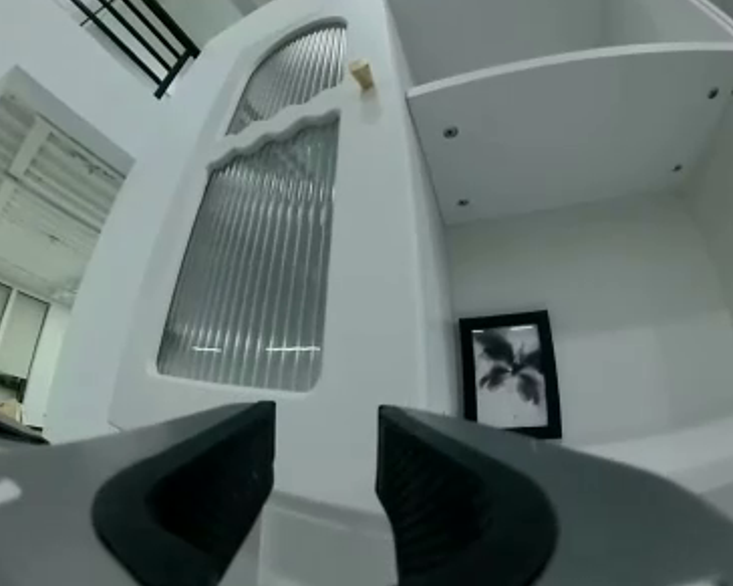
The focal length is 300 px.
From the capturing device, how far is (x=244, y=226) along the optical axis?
0.843 feet

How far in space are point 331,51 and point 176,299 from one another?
0.349 metres

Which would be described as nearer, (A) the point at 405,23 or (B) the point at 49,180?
(A) the point at 405,23

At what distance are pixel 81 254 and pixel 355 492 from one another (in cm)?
388.1

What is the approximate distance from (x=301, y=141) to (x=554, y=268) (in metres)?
0.350

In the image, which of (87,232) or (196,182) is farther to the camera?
(87,232)

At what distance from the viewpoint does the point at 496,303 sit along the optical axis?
1.283 feet

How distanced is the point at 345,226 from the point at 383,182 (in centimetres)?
4.1

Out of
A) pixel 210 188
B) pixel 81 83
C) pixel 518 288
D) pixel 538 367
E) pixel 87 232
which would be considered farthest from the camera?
pixel 87 232

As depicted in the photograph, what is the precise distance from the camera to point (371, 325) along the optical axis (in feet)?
0.560

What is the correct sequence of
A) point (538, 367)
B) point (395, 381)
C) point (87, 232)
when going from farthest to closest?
point (87, 232) > point (538, 367) > point (395, 381)

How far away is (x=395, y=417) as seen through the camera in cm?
10.2

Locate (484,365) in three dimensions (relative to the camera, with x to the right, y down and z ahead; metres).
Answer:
(0.144, 0.089, 0.366)

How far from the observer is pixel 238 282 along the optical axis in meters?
0.236

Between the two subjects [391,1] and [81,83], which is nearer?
[391,1]

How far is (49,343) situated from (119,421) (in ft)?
21.974

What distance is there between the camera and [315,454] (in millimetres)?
156

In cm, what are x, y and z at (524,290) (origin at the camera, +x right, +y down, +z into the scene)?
(20.6, 0.0, 38.3)

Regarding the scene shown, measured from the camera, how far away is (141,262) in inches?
30.96

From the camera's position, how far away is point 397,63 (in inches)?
10.32

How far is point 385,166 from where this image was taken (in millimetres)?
206

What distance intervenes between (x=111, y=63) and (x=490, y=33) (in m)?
1.750

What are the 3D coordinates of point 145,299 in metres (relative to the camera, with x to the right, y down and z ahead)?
(-0.227, 0.011, 0.266)
